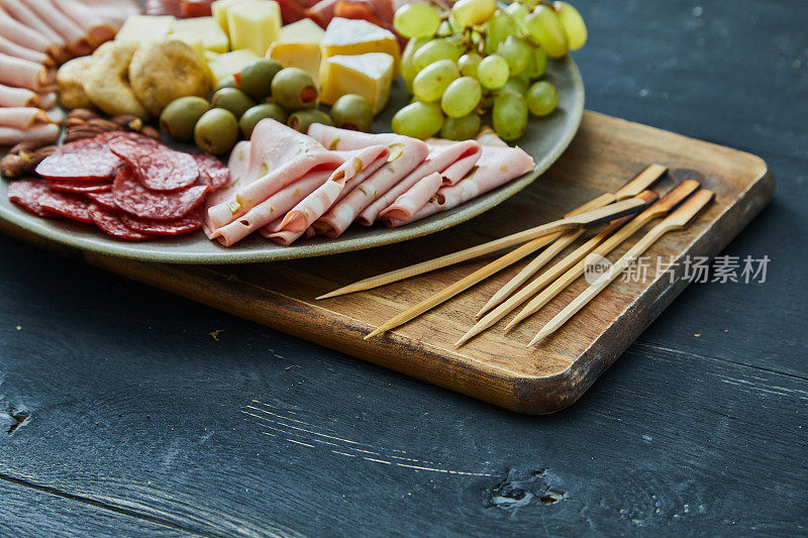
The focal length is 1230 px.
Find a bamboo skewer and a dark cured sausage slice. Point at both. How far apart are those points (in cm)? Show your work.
Bamboo skewer: at (496, 244), depth ≈ 52.2 cm
Dark cured sausage slice: at (155, 199), depth ≈ 52.1 cm
Gap across the image ≈ 14.6 cm
Depth gap = 52.2 - 52.1 = 0.1 cm
Straight-line distance = √(gap across the image² + depth gap²) = √(14.6² + 0.1²) = 14.6 cm
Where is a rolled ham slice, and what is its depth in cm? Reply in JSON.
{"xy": [477, 180], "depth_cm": 53.7}
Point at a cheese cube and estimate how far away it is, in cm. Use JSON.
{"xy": [359, 39], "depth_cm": 61.6}
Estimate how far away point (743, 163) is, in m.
0.590
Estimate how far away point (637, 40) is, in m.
0.767
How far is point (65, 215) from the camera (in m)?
0.517
